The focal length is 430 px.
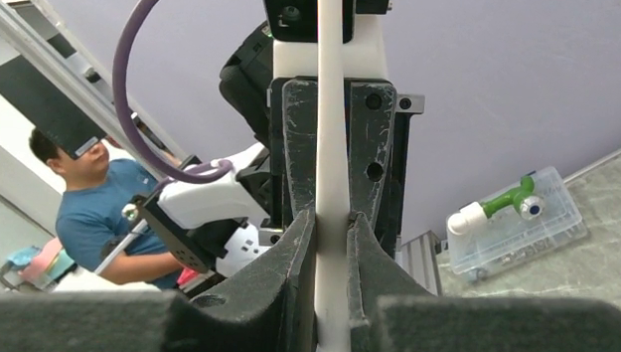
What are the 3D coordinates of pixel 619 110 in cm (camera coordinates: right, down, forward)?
(51.0, -10.7, 66.0)

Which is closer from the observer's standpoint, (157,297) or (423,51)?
(157,297)

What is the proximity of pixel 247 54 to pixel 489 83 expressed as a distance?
514 millimetres

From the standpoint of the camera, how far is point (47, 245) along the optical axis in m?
3.140

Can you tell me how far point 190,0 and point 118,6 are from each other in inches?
4.93

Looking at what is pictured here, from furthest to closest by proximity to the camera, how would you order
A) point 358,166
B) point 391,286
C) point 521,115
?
point 521,115 → point 358,166 → point 391,286

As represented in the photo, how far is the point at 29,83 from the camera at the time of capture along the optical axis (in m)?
0.869

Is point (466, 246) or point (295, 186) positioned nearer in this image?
point (295, 186)

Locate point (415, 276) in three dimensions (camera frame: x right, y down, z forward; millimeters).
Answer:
(190, 180, 761)

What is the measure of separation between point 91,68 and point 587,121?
0.862 metres

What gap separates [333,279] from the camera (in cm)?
14.5

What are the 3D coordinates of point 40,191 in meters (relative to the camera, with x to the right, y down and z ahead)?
(-1.870, 0.105, 3.170)

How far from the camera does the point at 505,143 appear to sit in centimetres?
71.8

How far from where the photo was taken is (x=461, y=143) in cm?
73.0

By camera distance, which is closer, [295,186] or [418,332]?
[418,332]

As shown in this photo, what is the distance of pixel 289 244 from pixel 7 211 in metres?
3.744

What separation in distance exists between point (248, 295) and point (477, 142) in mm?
717

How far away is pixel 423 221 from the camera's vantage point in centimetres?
82.2

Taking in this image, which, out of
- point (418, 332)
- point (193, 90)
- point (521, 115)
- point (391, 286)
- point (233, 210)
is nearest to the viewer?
point (418, 332)

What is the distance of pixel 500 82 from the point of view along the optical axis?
0.667m

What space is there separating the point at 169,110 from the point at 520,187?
2.031 feet

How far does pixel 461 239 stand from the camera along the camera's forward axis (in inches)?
26.81

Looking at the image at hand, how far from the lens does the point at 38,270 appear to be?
9.809ft
